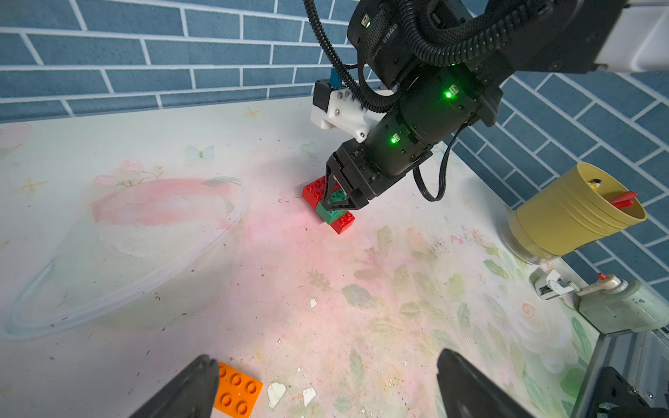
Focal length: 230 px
### In a mirrored, selfie-style preview of this shot, which way from the orange lego seen at (240, 389) is the red studded plastic brick seen at (345, 221): left or right?
left

### Measuring distance in pixels from the image's bottom edge, which of the orange lego seen at (240, 389) or the red studded plastic brick seen at (345, 221) is closer?
the orange lego

### If the camera image were flipped horizontally, on which side of the red studded plastic brick seen at (345, 221) would the orange lego seen at (240, 389) appear, left or right?
right

### If someone viewed this photo upside down, would the red studded plastic brick seen at (345, 221) look higher than the orange lego seen at (240, 389) to them?
no

